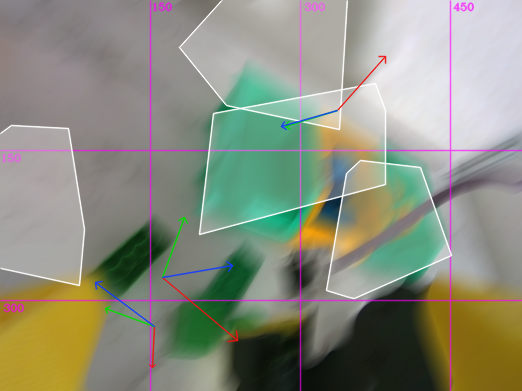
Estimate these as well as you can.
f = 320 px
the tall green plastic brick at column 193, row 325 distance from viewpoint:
27 cm
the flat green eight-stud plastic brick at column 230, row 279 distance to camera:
32 cm
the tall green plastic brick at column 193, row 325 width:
4 cm
